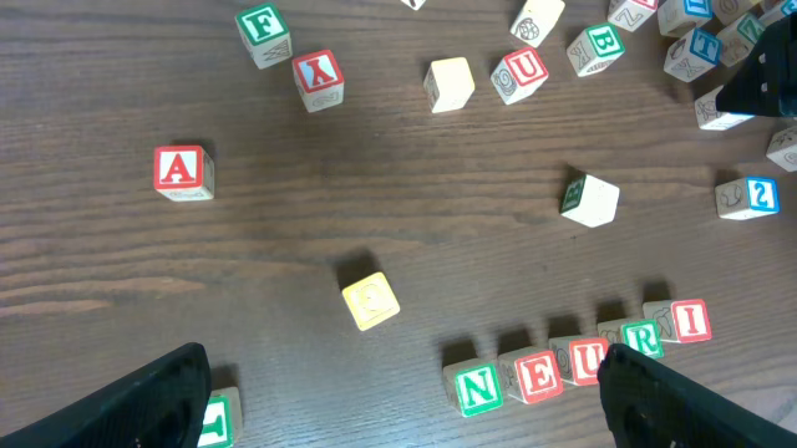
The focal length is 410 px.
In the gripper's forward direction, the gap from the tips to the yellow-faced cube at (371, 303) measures 15 centimetres.
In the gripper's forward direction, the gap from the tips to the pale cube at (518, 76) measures 27 centimetres.
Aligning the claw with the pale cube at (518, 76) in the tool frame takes 9 centimetres to the right and 4 centimetres up.
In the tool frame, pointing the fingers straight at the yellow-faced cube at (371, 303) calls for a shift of 2 centimetres to the left and 9 centimetres down.
